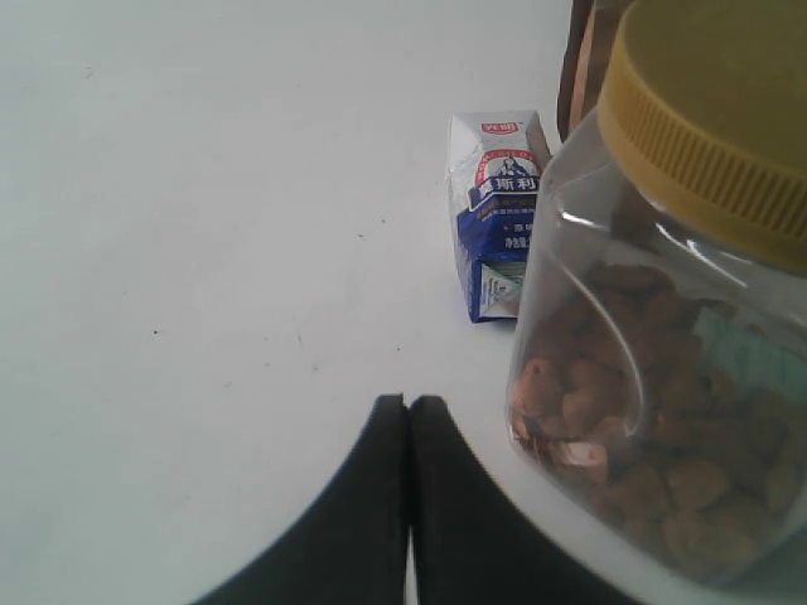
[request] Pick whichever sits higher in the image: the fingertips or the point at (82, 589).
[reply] The fingertips.
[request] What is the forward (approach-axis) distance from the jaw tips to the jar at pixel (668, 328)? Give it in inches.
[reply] Roughly 0.9in.
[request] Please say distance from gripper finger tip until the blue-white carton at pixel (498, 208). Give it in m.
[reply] Roughly 0.152m.
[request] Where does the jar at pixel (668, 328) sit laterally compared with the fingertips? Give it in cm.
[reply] Right: 5.7cm.
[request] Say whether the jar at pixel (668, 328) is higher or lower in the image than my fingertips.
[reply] Higher.
